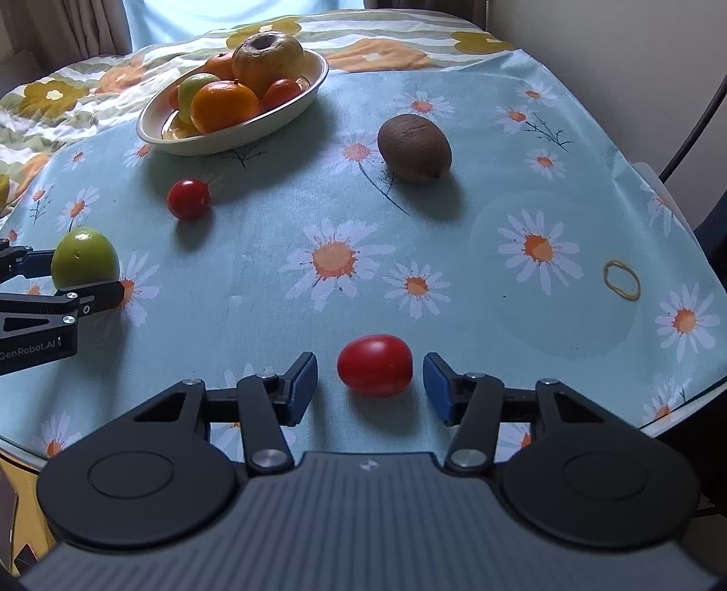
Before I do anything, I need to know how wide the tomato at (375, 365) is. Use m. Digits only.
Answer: 0.031
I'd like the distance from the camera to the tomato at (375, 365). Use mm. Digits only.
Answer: 129
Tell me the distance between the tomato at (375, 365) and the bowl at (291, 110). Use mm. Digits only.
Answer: 218
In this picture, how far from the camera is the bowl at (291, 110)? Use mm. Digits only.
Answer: 248
